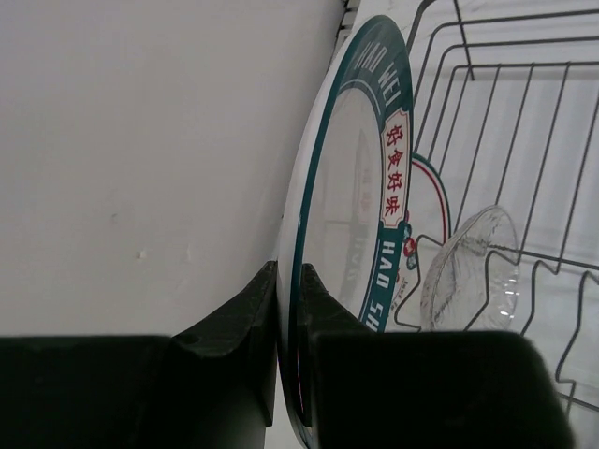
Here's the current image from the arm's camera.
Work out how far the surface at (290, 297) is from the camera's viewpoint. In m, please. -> The camera is 0.108m from the surface at (290, 297).
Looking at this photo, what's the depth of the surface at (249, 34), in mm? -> It's roughly 436mm from the lens.
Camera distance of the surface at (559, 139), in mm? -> Roughly 355mm from the viewpoint.
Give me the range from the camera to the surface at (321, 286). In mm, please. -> 112mm, roughly.
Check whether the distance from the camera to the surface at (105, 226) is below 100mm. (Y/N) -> N
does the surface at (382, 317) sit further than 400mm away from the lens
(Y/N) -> N
